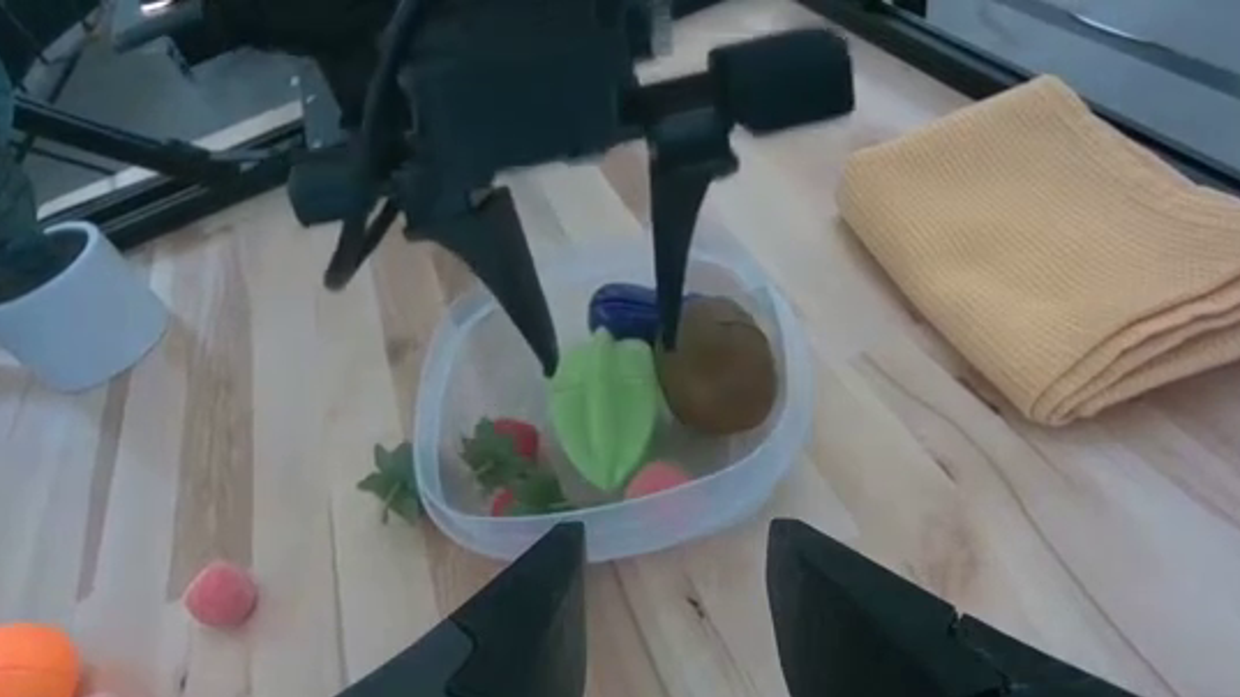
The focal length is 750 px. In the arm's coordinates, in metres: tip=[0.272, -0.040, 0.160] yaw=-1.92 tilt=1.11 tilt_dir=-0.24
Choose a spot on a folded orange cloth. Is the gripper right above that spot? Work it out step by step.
Folded orange cloth: pixel (1067, 231)
Where the gripper would land: below the image
Offset right in the image ~ 0.172 m
Offset up in the image ~ 0.235 m
Image right, in the arm's axes = (cos(yaw), sin(yaw)) = (cos(-1.92), sin(-1.92)) = (-0.342, -0.940)
Image up, in the arm's axes = (-sin(yaw), cos(yaw)) = (0.940, -0.342)
Move = offset right * image right + offset up * image up = 0.172 * (-0.342, -0.940) + 0.235 * (0.940, -0.342) = (0.162, -0.242) m
Target = tip + move = (0.272, -0.040) + (0.162, -0.242) = (0.434, -0.282) m
Distance to move = sqrt(0.162**2 + (-0.242)**2) = 0.291 m
Lined up (within 0.02 m)? 0.291 >= 0.02, so no
